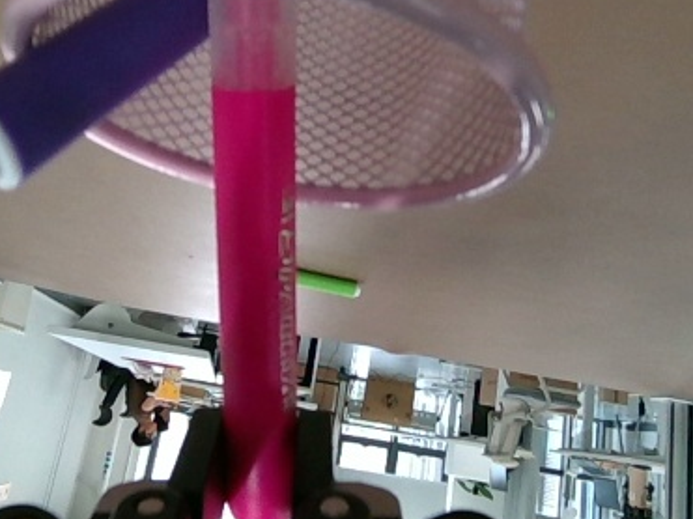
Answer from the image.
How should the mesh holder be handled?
Grip it gently by the rim so the mesh doesn't bend or tip over.
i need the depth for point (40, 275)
38.2 inches
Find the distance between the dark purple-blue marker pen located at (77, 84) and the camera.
3.5 inches
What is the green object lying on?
The table surface
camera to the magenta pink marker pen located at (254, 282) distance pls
4.7 inches
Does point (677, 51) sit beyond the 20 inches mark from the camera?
no
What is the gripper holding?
A pink marker pen
